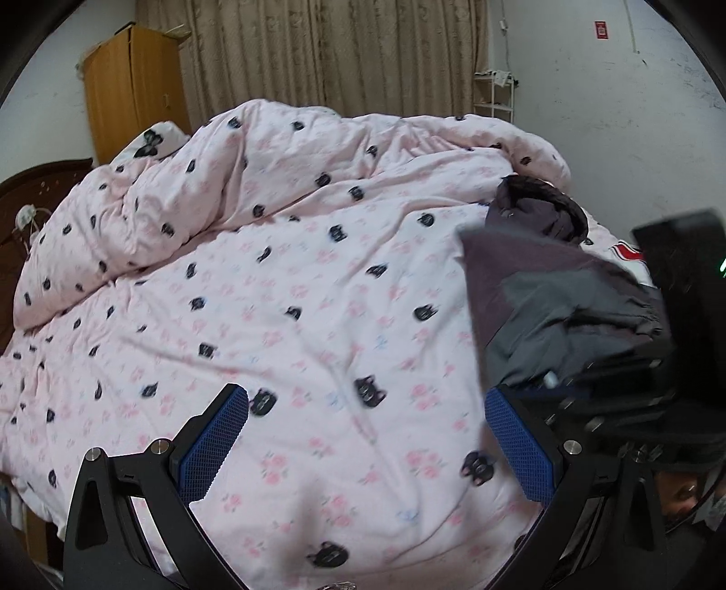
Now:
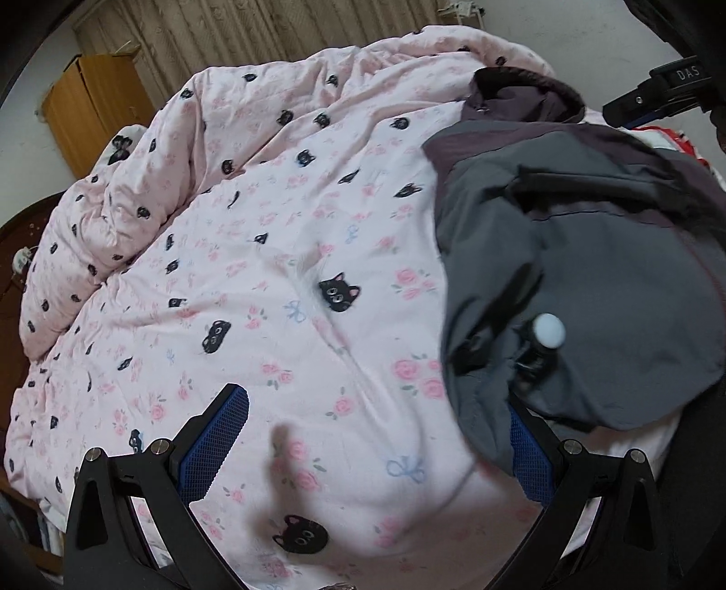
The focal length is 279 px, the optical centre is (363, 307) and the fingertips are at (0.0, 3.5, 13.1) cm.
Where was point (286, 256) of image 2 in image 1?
[320, 342]
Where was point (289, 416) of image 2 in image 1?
[332, 478]
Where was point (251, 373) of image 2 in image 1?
[299, 443]
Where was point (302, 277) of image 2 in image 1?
[339, 372]
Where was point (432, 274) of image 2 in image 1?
[438, 391]
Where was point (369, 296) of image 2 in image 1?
[392, 400]
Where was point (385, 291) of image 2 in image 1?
[405, 399]
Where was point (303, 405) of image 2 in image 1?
[343, 472]
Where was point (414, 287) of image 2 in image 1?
[424, 399]
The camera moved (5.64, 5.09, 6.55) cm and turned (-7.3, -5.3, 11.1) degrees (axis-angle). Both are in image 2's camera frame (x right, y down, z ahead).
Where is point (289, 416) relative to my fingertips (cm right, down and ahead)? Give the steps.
Same point in image 1: (332, 478)
Lens distortion: large, but it mostly cancels out here
Without the rotation = (332, 478) rotated by (7.3, 5.3, -11.1) degrees = (387, 433)
Disparity in x = 387 - 289 = 98 px
Pixels from centre = 387 - 363 = 24 px
Depth = (focal length · move right - pixels from centre · move ahead) / disparity = (279 · 5.64 - 24 · 6.55) / 98 = (1573.56 - 157.2) / 98 = 1416.36 / 98 = 14.5 cm
Right of the camera ≈ -4.2 cm
Down from the camera ≈ 6.1 cm
Offset = (right, down, depth) - fingertips = (-4.2, 6.1, 14.5) - (0.0, 3.5, 13.1) = (-4.2, 2.6, 1.4) cm
Would closing now pinch that exact spot? no
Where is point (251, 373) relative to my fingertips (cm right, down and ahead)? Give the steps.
Same point in image 1: (299, 443)
Lens distortion: large, but it mostly cancels out here
Without the rotation = (299, 443) rotated by (7.3, 5.3, -11.1) degrees = (350, 407)
Disparity in x = 350 - 251 = 99 px
Pixels from centre = 350 - 363 = -13 px
Depth = (focal length · move right - pixels from centre · move ahead) / disparity = (279 · 5.64 - (-13) · 6.55) / 99 = (1573.56 - (-85.15)) / 99 = 1658.71 / 99 = 16.8 cm
Right of the camera ≈ -7.4 cm
Down from the camera ≈ 4.3 cm
Offset = (right, down, depth) - fingertips = (-7.4, 4.3, 16.8) - (0.0, 3.5, 13.1) = (-7.4, 0.8, 3.7) cm
Would closing now pinch that exact spot? no
